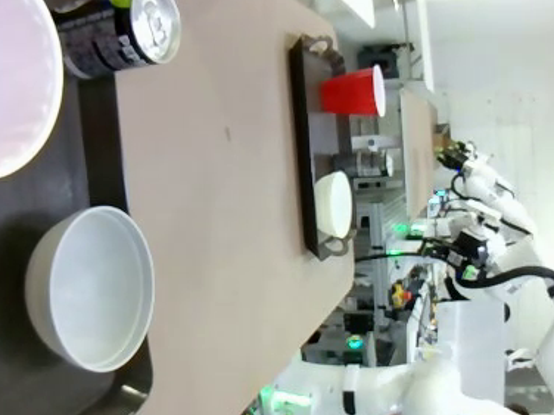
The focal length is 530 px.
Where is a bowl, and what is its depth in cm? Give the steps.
Position in the image: (90, 271)
Endpoints: (89, 209), (89, 370)
Apparent size = 370 − 209 = 161 px
Physical size ≈ 10.9 cm
Depth = focal length × physical size ÷ apparent size = 530 × 10.9 ÷ 161 = 35.9 cm
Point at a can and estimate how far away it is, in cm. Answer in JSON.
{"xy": [130, 28], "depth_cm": 32.6}
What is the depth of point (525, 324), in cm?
443.5
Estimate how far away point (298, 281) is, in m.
0.87
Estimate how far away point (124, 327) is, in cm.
38.7
